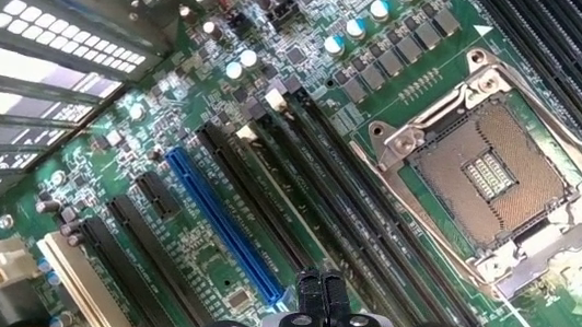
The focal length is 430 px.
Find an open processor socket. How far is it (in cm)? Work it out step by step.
Position in the image: (486, 177)
Edges: (435, 104), (564, 254)
Size in the image = sqrt((564 - 435)**2 + (254 - 104)**2) = 198 px
Real size ~ 8.5 cm
Depth = focal length * real size / size in the image = 430 * 8.5 / 198 = 18.5 cm
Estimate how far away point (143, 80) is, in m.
0.226
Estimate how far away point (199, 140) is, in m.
0.212
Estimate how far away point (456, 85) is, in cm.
19.9
